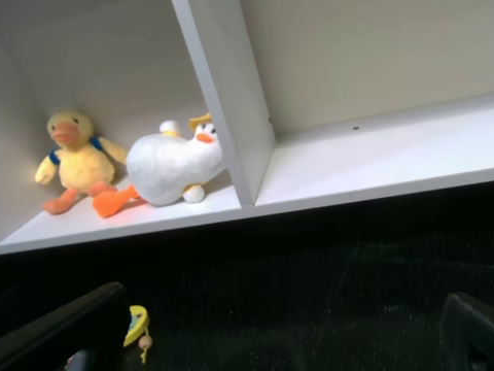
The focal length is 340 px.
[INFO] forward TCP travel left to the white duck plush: 0.236 m
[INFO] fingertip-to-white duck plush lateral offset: left 0.122 m
